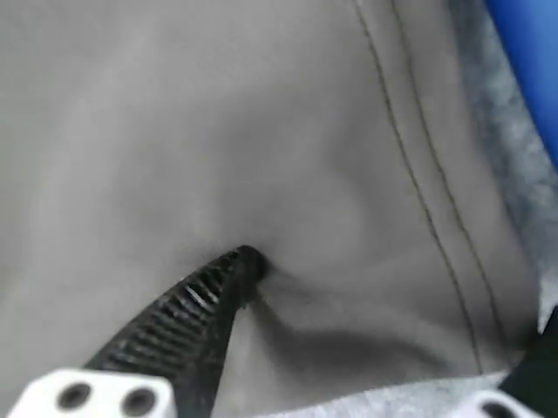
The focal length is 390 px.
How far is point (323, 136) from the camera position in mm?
101

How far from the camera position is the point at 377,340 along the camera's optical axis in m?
0.118

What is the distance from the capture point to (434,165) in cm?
9.8

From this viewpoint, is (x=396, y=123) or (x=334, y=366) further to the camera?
(x=334, y=366)

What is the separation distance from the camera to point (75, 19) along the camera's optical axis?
10.6 centimetres

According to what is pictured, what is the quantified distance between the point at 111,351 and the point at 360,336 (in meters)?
0.070

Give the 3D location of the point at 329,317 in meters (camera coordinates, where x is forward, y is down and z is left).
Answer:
(0.120, 0.034, -0.017)

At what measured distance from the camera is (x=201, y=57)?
10.2cm

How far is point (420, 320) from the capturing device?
112 millimetres

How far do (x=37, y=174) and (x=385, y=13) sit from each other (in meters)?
0.109

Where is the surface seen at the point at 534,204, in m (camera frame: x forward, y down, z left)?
(0.100, 0.000, -0.066)

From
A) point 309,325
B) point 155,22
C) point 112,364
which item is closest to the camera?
point 112,364

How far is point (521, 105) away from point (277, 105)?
57mm

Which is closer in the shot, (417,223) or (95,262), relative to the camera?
(417,223)

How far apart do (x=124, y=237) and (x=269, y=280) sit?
0.049 meters

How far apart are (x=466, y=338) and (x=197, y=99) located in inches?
3.90

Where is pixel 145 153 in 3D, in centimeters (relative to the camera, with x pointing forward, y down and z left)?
(11.5, -1.5, 3.7)

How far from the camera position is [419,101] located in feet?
0.308

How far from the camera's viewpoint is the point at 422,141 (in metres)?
0.097

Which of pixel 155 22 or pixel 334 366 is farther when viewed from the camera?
pixel 334 366

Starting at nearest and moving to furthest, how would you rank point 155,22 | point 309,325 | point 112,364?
point 112,364 → point 155,22 → point 309,325

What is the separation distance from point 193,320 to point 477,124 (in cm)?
8.2

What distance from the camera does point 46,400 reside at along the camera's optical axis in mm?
70
